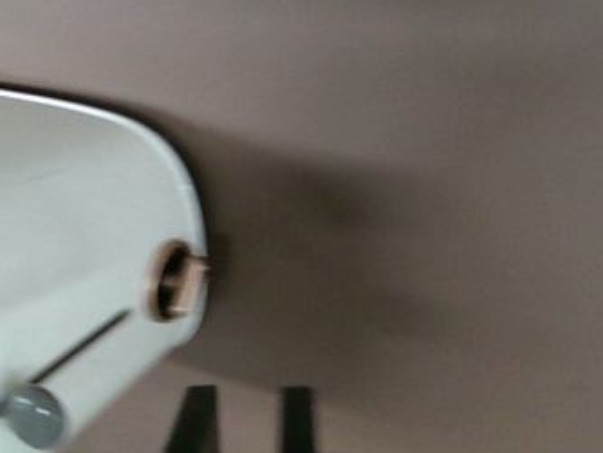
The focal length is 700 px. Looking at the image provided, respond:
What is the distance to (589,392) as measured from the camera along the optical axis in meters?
0.303

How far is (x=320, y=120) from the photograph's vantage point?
0.306 meters

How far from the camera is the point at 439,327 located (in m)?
0.323

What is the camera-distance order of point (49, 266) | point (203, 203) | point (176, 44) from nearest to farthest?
1. point (49, 266)
2. point (176, 44)
3. point (203, 203)

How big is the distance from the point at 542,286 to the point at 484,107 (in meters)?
0.080

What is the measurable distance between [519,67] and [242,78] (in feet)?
0.400

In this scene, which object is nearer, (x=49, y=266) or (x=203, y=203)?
(x=49, y=266)

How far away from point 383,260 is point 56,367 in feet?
0.478

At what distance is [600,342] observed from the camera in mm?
292

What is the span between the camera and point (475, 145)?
0.921 ft

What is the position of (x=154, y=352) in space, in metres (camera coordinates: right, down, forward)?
(-0.071, 0.060, 0.340)

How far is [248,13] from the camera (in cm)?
30.0

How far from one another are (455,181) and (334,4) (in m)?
0.089

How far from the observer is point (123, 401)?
44.6 centimetres

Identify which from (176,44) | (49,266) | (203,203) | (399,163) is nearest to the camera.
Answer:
(49,266)

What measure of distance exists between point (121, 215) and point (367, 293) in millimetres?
119

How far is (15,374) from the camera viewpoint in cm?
24.8

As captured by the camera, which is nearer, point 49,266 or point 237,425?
point 49,266

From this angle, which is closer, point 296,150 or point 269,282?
point 296,150

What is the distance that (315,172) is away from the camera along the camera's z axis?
0.318 m

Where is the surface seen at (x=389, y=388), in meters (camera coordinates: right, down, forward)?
(0.043, 0.079, 0.350)

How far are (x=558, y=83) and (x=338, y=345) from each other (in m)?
0.167

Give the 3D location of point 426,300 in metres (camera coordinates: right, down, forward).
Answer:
(0.057, 0.033, 0.320)
